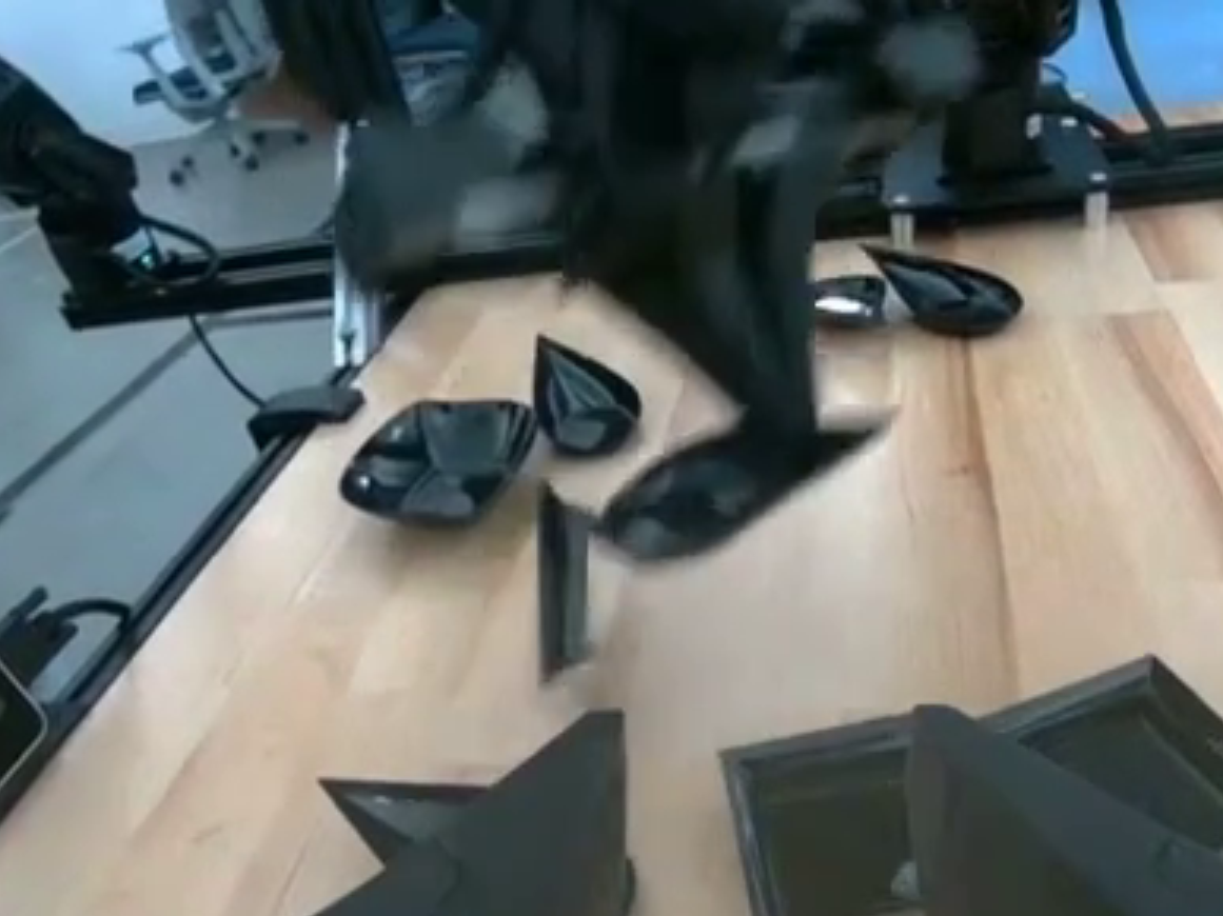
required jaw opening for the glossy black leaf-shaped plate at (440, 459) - 3 in
